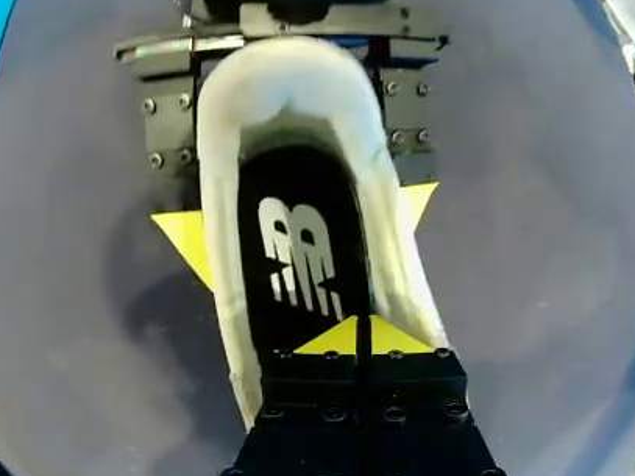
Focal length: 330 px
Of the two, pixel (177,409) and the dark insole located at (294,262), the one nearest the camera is the dark insole located at (294,262).
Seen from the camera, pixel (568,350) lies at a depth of 0.202 m.
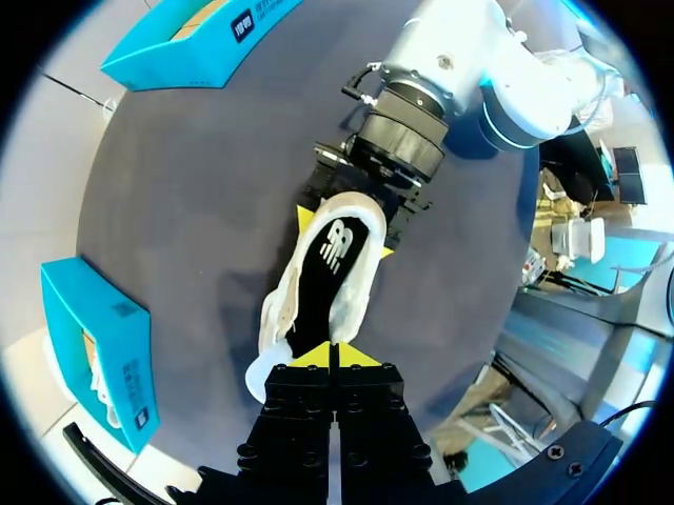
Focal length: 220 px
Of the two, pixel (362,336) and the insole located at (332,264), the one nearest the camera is the insole located at (332,264).
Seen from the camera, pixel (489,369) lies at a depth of 1.234 m.
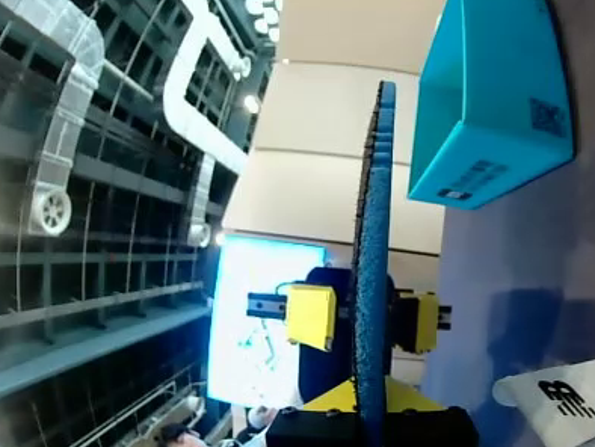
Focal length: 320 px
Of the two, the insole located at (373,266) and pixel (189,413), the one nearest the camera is the insole located at (373,266).
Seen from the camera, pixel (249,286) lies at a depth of 1.833 m.
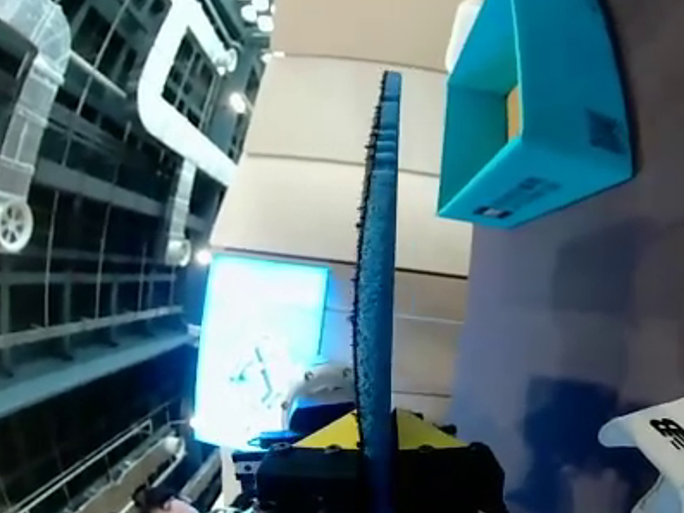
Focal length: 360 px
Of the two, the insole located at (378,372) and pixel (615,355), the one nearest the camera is the insole located at (378,372).
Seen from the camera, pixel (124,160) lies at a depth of 4.829 m.
